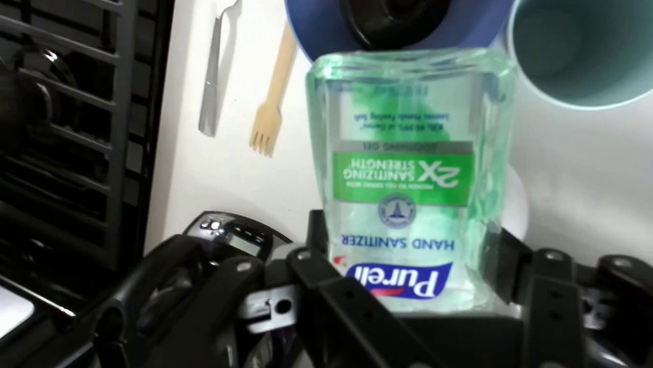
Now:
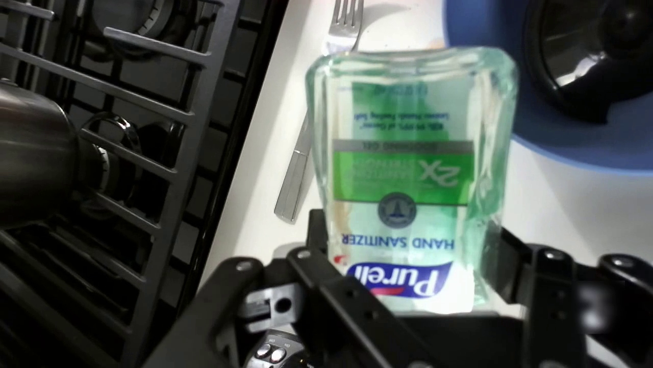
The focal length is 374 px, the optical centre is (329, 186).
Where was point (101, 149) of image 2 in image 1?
[39, 85]
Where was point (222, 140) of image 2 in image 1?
[147, 71]
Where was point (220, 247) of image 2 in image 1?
[162, 158]
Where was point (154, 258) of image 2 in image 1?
[112, 171]
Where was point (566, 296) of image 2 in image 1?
on the gripper
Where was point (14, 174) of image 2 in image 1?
out of view
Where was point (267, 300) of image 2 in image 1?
moved
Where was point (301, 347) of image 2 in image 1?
[232, 218]
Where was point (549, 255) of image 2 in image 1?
on the gripper
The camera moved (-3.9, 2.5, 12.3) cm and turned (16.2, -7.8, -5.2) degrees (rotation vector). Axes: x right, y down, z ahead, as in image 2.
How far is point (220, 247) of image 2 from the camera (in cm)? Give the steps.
In image 1: (162, 158)
Lens distortion: small
Corrected for the turn = (162, 158) rotated by (-16.2, 7.8, 5.2) degrees = (217, 251)
Shift in y = 251 - 247 = 4 px, too small to triangulate
Estimated depth ≈ 34.0 cm
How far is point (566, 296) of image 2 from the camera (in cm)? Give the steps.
In image 1: it moves with the camera, so can't triangulate
Estimated depth ≈ 9.3 cm
